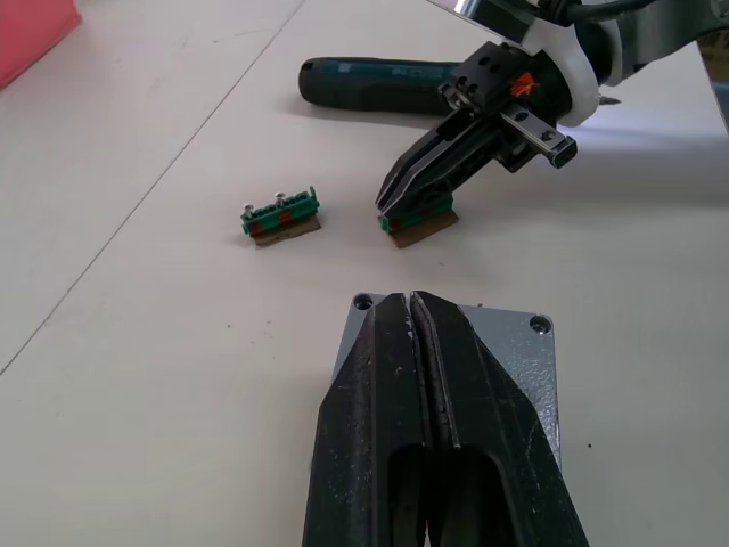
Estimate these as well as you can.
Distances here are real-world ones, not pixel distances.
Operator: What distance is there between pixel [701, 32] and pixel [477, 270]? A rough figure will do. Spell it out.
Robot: seventeen centimetres
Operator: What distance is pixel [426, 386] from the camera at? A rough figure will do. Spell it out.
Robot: seven centimetres
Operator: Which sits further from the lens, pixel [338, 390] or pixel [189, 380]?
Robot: pixel [189, 380]
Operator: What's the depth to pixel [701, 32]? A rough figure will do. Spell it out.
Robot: twenty-four centimetres
